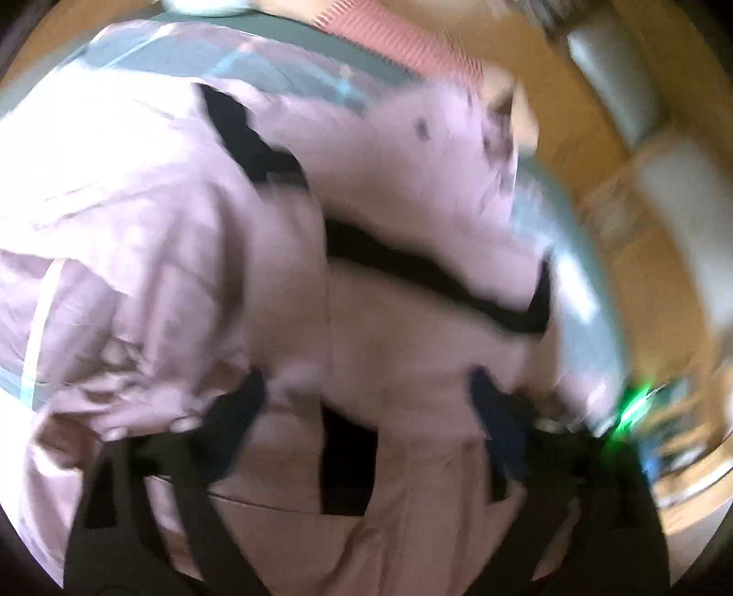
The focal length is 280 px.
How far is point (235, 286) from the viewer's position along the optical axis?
149mm

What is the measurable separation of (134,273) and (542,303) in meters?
0.399

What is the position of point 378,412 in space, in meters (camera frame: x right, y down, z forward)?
(0.008, 0.079, 0.170)

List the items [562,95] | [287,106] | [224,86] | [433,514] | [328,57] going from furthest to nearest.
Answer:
[562,95]
[328,57]
[287,106]
[224,86]
[433,514]

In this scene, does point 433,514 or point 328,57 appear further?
point 328,57

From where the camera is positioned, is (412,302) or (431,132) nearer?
(412,302)

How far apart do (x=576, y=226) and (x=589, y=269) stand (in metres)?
0.249

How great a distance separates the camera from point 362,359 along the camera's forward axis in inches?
7.22

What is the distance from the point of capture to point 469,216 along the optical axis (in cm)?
32.7

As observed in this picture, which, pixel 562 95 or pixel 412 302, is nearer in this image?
pixel 412 302

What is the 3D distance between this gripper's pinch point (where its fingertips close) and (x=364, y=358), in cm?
5.5

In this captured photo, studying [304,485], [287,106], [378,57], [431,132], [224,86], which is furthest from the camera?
[378,57]

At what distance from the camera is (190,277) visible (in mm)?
126

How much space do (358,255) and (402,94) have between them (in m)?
0.269

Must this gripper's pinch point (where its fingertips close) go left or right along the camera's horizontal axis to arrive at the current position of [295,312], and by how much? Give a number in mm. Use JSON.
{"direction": "left", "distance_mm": 45}

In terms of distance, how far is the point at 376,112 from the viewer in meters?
0.312

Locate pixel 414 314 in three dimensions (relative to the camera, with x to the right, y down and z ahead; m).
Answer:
(0.039, 0.019, 0.225)

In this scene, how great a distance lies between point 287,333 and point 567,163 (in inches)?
59.31

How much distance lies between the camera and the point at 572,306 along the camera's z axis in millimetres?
480

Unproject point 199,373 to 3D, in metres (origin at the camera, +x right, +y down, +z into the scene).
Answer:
(-0.079, 0.039, 0.113)

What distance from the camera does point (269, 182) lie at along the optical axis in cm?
18.8

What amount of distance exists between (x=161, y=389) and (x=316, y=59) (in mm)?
578

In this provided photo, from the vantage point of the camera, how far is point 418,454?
16.8 cm

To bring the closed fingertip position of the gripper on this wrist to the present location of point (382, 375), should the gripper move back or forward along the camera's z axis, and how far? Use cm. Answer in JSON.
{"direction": "forward", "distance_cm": 5.5}

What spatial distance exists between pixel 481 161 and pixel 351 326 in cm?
30.2

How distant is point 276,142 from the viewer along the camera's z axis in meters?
0.208

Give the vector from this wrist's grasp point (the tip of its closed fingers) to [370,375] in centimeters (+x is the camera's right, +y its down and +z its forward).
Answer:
(0.3, 2.1, 5.1)
